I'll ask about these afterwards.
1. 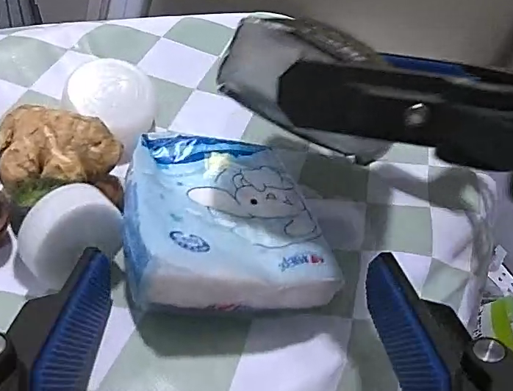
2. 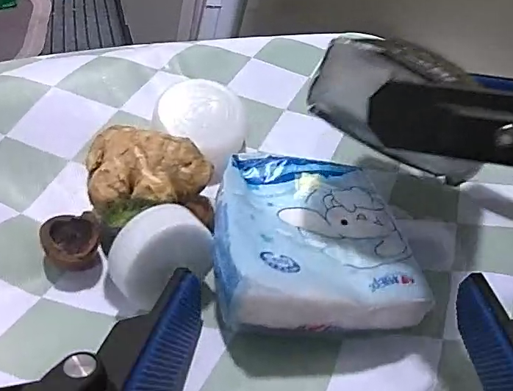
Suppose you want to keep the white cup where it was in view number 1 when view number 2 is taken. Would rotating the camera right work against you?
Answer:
No
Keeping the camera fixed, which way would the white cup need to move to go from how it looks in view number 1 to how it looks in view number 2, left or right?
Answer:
Right
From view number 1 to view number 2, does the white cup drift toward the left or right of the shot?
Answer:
Right
